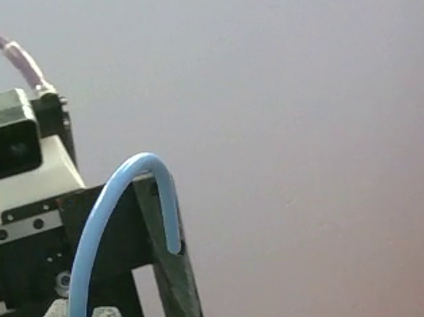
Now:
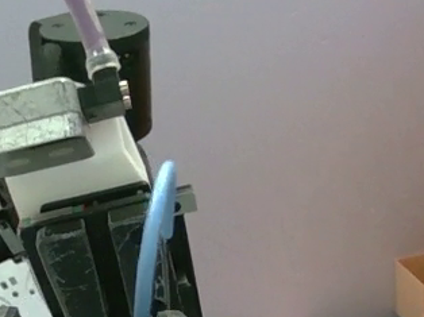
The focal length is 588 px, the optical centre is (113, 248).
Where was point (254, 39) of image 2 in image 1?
[255, 227]
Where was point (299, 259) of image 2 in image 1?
out of view
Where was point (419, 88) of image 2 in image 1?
[420, 266]
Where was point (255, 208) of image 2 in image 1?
out of view
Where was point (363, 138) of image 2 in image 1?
[375, 316]
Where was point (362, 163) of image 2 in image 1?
out of view
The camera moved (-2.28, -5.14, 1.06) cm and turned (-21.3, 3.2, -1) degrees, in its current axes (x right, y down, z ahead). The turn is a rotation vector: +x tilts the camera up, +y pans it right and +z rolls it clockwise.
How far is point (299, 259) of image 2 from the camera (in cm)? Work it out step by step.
In image 1: out of view, so can't triangulate
Depth ≈ 83.9 cm
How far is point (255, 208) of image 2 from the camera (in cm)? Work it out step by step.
In image 1: out of view, so can't triangulate
Depth ≈ 80.5 cm
